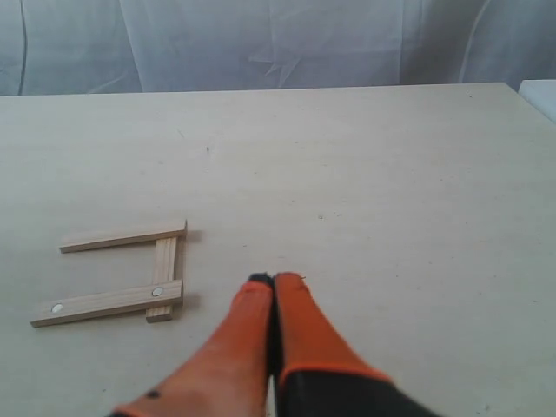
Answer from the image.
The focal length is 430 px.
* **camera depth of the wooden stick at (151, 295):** 32.9 cm
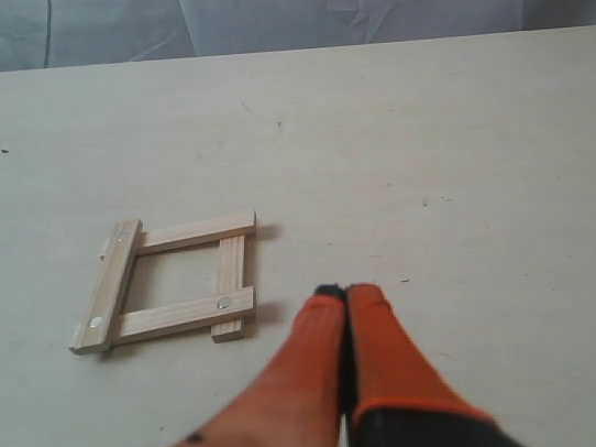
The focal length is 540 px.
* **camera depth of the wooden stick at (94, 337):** 31.9 cm
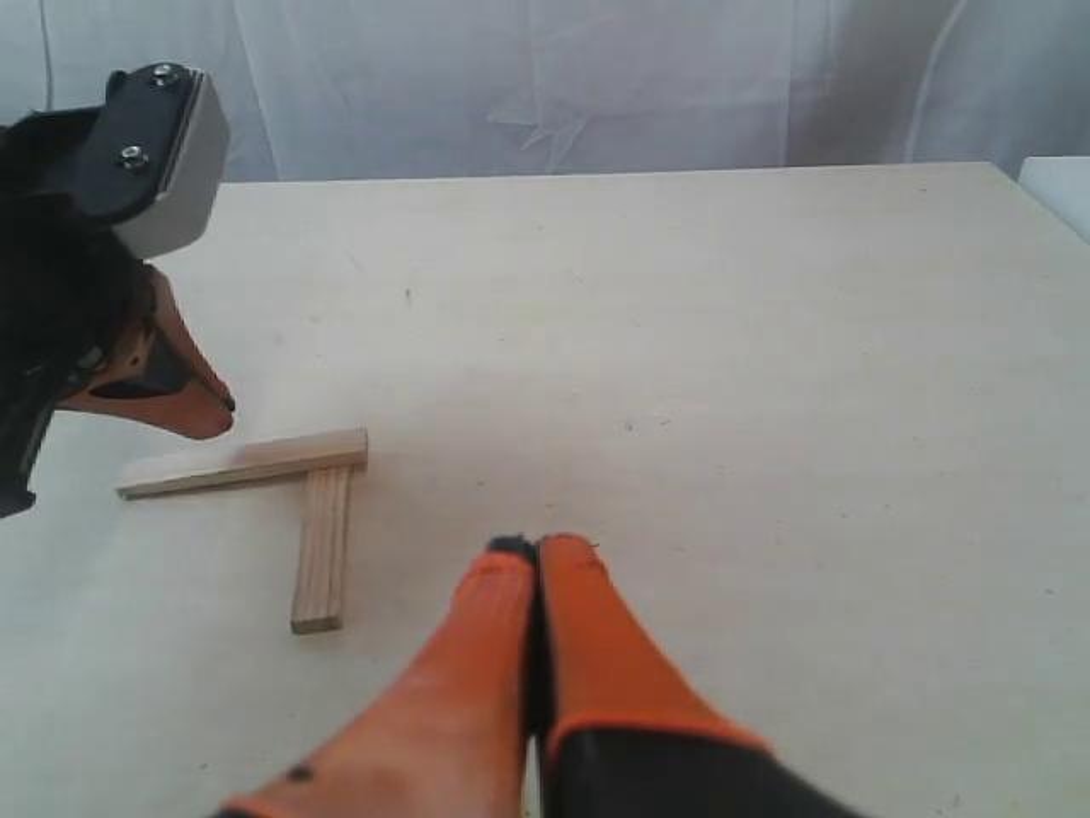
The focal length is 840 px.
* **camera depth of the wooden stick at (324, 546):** 34.7 cm
